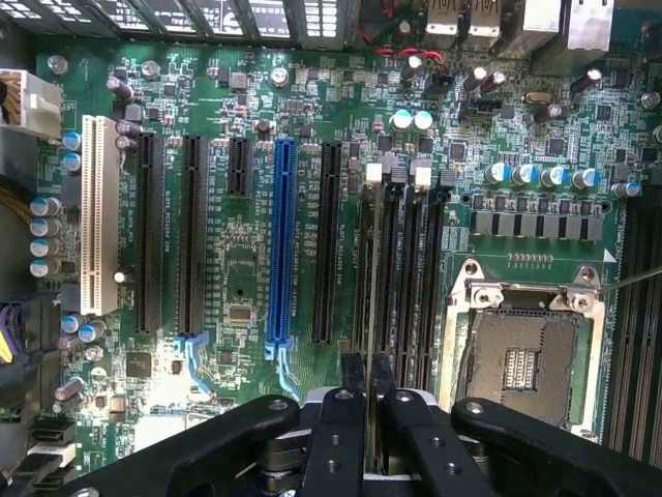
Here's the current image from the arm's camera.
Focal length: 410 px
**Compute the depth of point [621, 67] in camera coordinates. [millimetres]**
184 mm.

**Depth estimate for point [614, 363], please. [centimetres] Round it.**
19 cm.

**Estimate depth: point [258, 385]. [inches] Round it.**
8 in.

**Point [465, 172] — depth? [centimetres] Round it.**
19 cm.

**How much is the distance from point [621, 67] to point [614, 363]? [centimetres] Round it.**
14 cm.

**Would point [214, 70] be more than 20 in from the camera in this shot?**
No.

